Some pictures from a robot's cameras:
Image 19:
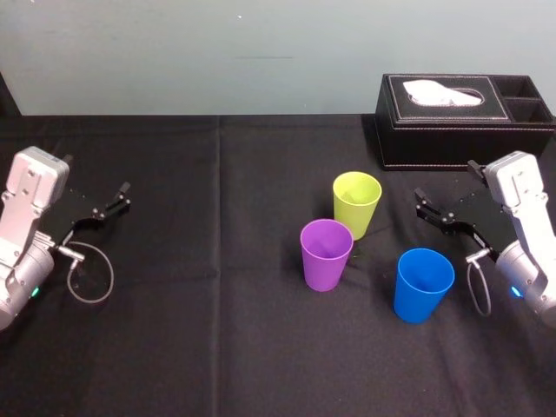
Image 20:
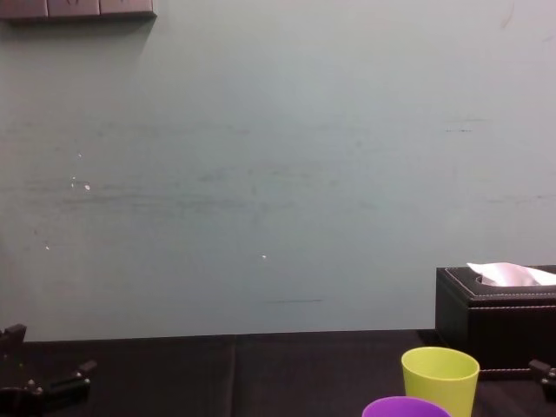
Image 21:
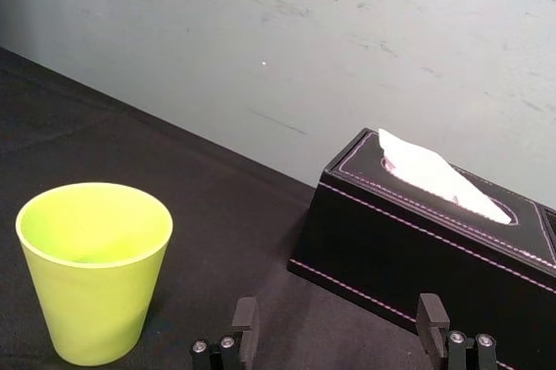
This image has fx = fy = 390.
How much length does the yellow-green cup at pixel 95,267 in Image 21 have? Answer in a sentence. I'd put the yellow-green cup at pixel 95,267 in Image 21 at 9.4 cm.
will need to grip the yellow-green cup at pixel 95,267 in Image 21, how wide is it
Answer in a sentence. I'd estimate 5.9 cm.
